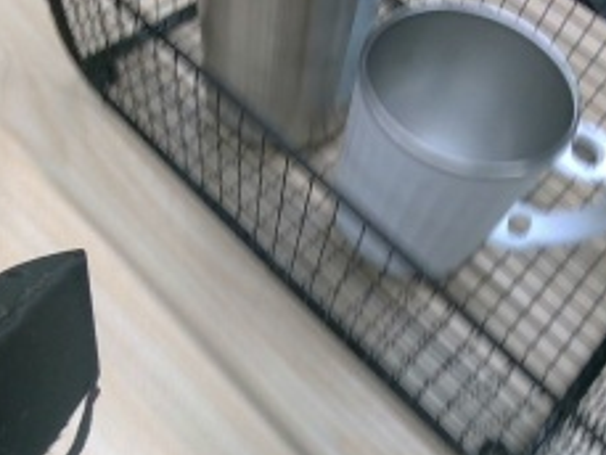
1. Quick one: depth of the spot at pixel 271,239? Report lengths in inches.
I'd estimate 11.8 inches.
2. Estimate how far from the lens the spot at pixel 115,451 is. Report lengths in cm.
Approximately 24.5 centimeters.
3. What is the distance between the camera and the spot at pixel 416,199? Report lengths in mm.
222 millimeters.
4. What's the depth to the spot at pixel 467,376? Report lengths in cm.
It's roughly 27.5 centimeters from the lens.
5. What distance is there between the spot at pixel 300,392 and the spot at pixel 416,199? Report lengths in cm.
About 10.7 centimeters.
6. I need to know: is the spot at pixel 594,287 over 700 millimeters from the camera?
no
